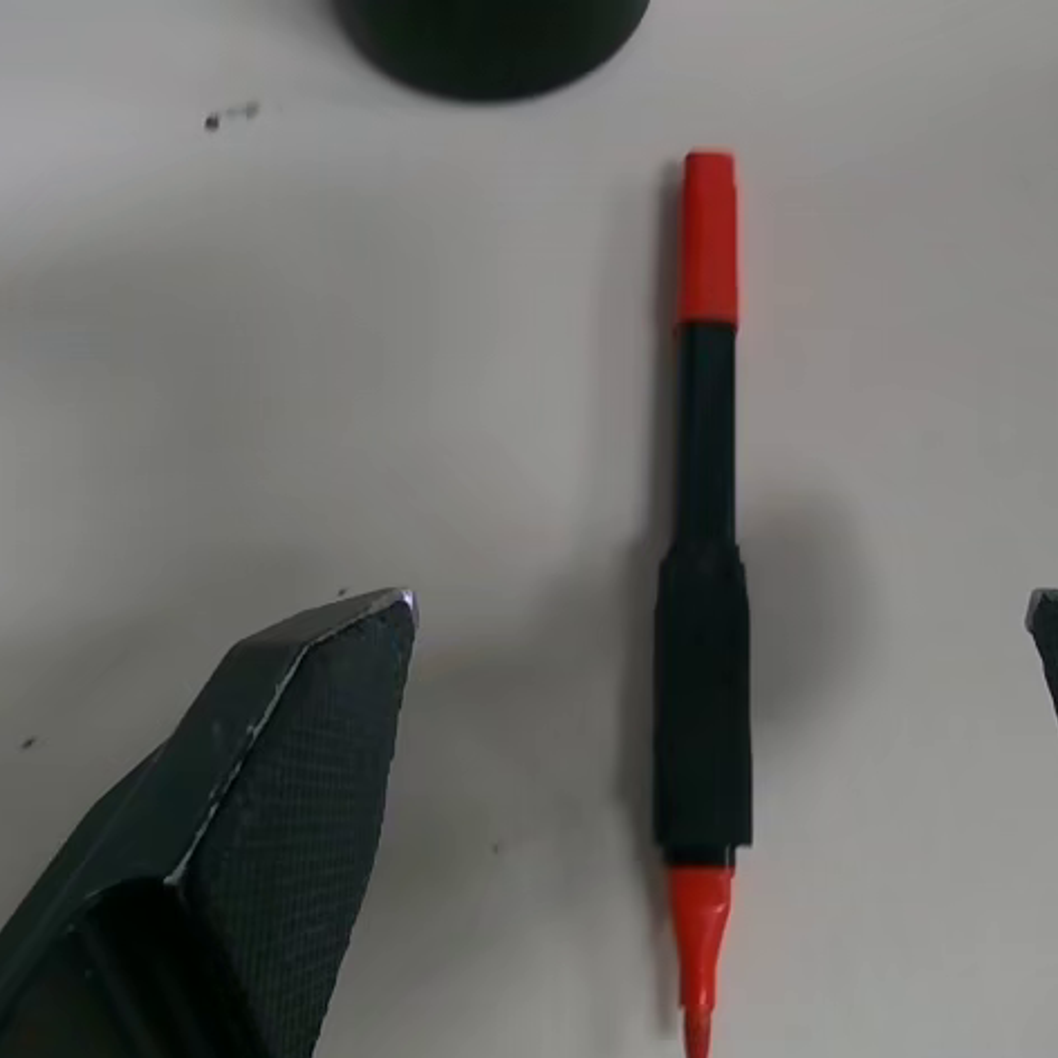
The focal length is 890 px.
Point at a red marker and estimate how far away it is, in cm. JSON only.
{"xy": [702, 610], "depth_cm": 13.1}
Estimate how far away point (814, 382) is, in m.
0.14
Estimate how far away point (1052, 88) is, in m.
0.16
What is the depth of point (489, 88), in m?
0.15
